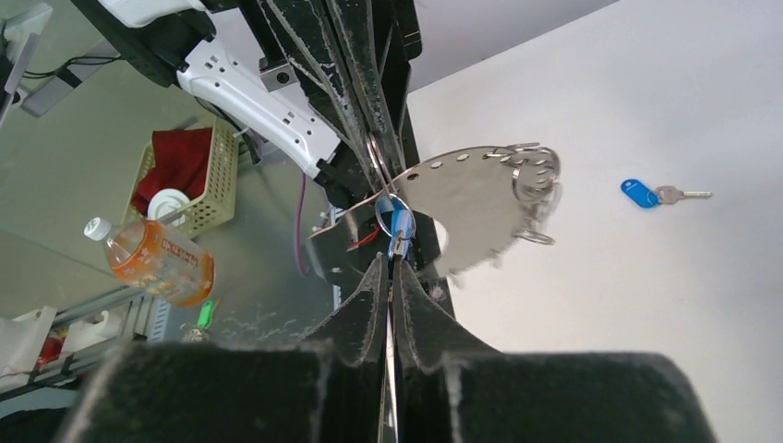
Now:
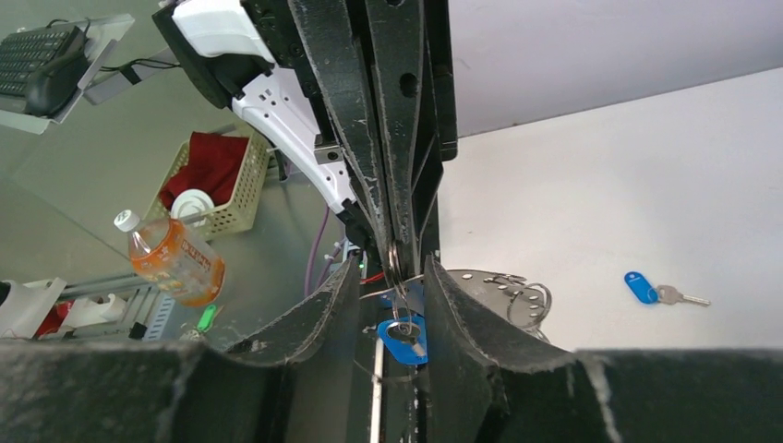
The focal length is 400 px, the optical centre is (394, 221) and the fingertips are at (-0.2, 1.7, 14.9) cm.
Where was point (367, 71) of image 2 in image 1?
out of view
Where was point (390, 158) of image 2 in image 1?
[345, 36]
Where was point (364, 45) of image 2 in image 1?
out of view
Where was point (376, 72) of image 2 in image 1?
out of view
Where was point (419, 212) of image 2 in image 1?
[393, 105]
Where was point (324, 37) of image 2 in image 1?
out of view
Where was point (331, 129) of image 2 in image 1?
[277, 45]
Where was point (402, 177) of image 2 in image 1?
[364, 55]
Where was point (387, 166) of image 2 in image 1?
[344, 46]
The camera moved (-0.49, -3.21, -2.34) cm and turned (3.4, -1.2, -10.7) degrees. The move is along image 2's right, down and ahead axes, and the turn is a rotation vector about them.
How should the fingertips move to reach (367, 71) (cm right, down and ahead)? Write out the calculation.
Match in image 1: out of view, so can't triangulate
Estimated depth ≈ 15.9 cm
Right of the camera = (x − centre x) × depth / focal length = (367 − 394) × 15.9 / 400 = -1.1 cm
Down from the camera = (y − centre y) × depth / focal length = (71 − 221) × 15.9 / 400 = -6.0 cm
From the fingertips = (right, down, depth) − fingertips = (-1.1, -6.0, 15.9) − (-0.2, 1.7, 14.9) = (-0.9, -7.7, 1.0) cm
Between the fingers? no
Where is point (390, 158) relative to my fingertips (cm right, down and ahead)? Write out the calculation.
Match in image 1: (345, 36)
Lens distortion: small
With the camera's turn undone = (345, 36) rotated by (-3.4, 1.2, 10.7) degrees = (387, 59)
Parallax in y = 59 − 158 = -99 px
Pixels from centre = 59 − 221 = -162 px
Depth = (focal length × move down − pixels from centre × move ahead) / parallax = (400 × (-3.21) − (-162) × (-2.34)) / (-99) = (-1284 − 379.08) / (-99) = -1663.08 / (-99) = 16.8 cm
Right of the camera = (x − centre x) × depth / focal length = (390 − 394) × 16.8 / 400 = -0.2 cm
Down from the camera = (y − centre y) × depth / focal length = (158 − 221) × 16.8 / 400 = -2.6 cm
From the fingertips = (right, down, depth) − fingertips = (-0.2, -2.6, 16.8) − (-0.2, 1.7, 14.9) = (0.0, -4.3, 1.9) cm
Between the fingers? no
